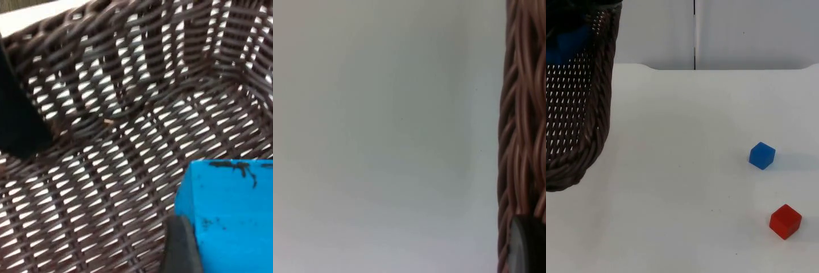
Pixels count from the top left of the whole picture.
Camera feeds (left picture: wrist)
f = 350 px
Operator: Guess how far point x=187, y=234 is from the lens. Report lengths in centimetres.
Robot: about 9.9 cm
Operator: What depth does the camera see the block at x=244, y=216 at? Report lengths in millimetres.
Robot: about 98 mm
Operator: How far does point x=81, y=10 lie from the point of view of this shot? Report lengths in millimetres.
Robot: about 166 mm
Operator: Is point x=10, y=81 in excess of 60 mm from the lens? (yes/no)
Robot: yes
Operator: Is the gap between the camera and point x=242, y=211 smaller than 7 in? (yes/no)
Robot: yes
